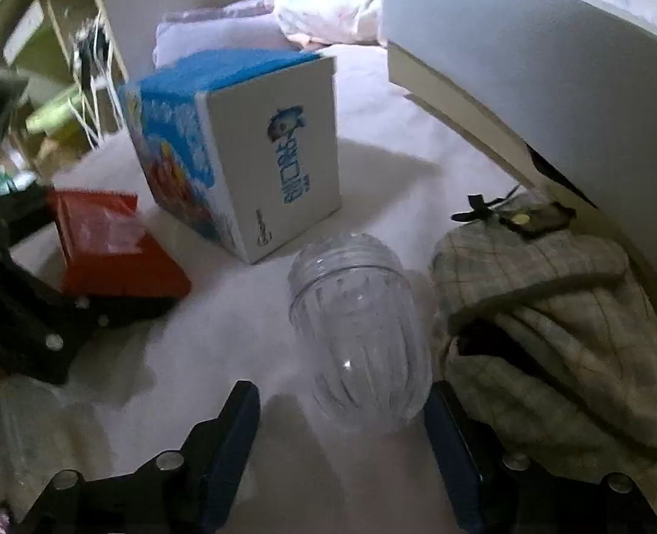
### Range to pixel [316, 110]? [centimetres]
I'd estimate 14.7 centimetres.

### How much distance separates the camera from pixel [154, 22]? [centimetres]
The camera is 42.7 centimetres from pixel [154, 22].

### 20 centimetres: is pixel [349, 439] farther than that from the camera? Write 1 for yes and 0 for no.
0

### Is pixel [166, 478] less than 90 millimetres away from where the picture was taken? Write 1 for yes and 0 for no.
1

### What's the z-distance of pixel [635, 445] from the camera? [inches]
2.3 inches from the camera.

